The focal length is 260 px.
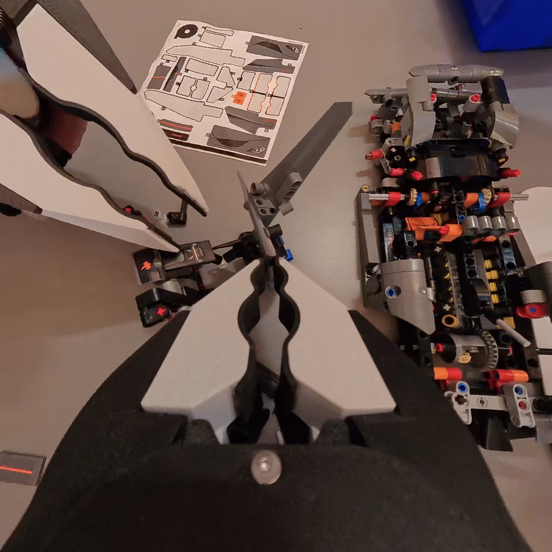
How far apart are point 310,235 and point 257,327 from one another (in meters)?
0.09

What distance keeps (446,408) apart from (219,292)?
0.08 metres

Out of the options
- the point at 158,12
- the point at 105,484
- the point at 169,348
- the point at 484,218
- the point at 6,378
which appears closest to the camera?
the point at 105,484

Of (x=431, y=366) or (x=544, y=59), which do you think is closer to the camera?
(x=431, y=366)

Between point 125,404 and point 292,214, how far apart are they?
0.19 meters

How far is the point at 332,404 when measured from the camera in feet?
0.21

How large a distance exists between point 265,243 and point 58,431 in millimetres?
196

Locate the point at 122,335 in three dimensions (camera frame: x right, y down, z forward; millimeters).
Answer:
(-118, 46, 196)

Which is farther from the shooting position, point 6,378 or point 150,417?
point 6,378

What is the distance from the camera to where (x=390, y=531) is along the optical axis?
41mm

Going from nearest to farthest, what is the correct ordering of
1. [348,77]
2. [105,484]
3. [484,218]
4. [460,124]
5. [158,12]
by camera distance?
[105,484], [484,218], [460,124], [348,77], [158,12]

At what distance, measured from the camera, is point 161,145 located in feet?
0.45

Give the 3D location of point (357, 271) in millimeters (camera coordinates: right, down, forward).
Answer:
(65, -3, 213)

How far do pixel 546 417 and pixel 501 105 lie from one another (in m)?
0.20

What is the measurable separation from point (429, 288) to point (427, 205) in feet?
0.20

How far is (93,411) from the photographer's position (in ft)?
0.20

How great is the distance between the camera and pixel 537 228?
220 millimetres

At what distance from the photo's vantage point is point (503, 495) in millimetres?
167

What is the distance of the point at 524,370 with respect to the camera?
0.548ft

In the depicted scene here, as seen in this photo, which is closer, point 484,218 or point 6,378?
point 484,218

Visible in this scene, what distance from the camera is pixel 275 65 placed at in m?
0.28

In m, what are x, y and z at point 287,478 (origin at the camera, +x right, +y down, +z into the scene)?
(0.002, 0.037, 0.047)

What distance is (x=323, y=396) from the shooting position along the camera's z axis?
65 millimetres
